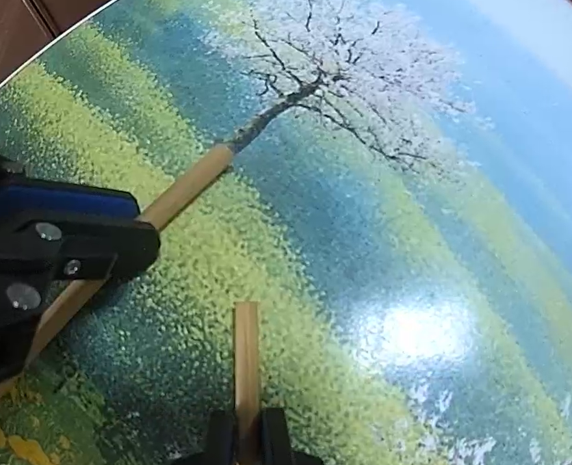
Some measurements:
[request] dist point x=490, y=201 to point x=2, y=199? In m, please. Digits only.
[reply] 0.149
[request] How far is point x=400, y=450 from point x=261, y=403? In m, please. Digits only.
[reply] 0.042
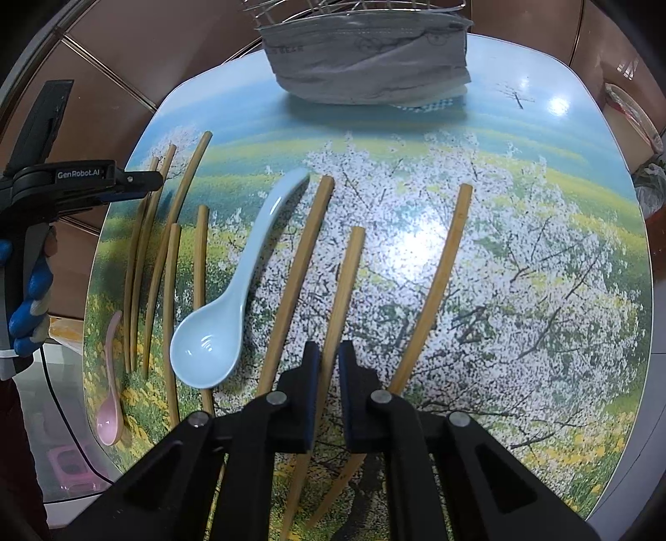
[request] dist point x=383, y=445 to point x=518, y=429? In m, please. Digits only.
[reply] 0.091
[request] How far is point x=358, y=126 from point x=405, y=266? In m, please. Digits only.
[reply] 0.105
